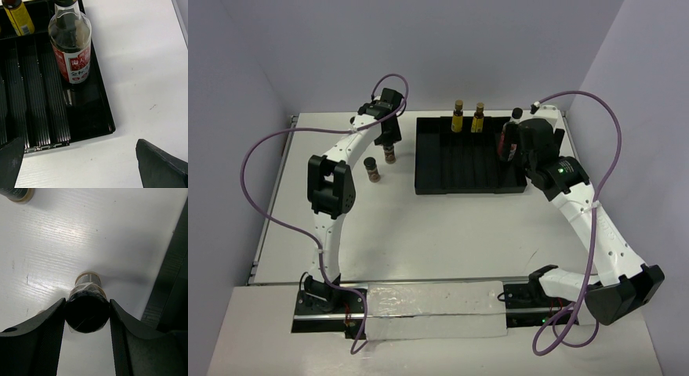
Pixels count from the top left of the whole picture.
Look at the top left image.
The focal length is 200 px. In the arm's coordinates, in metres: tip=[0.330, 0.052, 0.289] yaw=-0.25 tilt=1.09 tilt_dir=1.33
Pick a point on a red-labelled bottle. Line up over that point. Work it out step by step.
Red-labelled bottle: pixel (70, 45)
Spot straight below the gripper: (87, 155)
Offset right in the picture ≈ -0.020 m
Offset up in the picture ≈ 0.152 m
Picture right, in the arm's axes = (cos(yaw), sin(yaw)) = (cos(-0.25), sin(-0.25)) = (0.969, -0.247)
Picture up, in the arm's axes = (-sin(yaw), cos(yaw)) = (0.247, 0.969)
Move = offset right · picture right + offset up · picture up = -0.020 · (0.969, -0.247) + 0.152 · (0.247, 0.969) = (0.018, 0.152) m
New position = tip + move = (0.330, 0.052) + (0.018, 0.152) = (0.348, 0.204) m
Distance to move = √(0.018² + 0.152²) = 0.153 m
Lined up already (within 0.02 m)? 0.153 ≥ 0.02, so no
